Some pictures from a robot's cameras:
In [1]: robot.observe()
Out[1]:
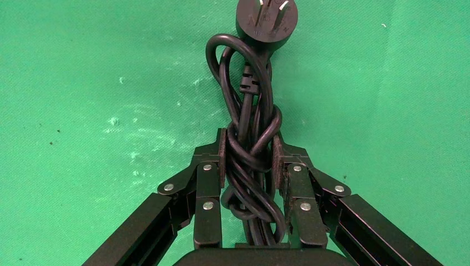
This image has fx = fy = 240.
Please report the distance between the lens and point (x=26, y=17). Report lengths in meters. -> Approximately 0.162 metres.
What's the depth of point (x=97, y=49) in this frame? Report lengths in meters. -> Approximately 0.168 metres.
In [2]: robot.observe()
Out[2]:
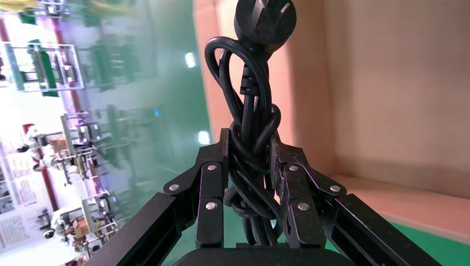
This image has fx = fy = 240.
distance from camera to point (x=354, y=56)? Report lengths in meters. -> Approximately 0.225 metres.
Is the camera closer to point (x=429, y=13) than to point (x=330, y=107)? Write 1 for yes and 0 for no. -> 1
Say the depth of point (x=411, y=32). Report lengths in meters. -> Approximately 0.189 metres.
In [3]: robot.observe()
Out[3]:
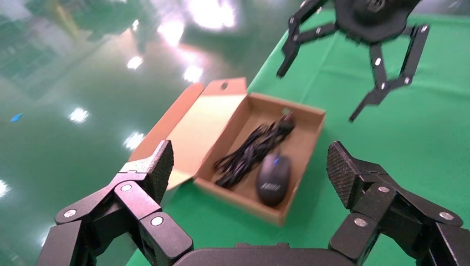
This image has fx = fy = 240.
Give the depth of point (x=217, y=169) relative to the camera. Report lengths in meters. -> Approximately 0.515 metres.
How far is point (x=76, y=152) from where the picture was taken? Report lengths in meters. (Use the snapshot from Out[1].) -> Approximately 0.181 metres.
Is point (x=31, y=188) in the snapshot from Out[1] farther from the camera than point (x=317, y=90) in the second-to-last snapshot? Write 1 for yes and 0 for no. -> 0
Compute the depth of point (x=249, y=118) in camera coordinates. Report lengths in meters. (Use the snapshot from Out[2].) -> Approximately 0.150 metres.
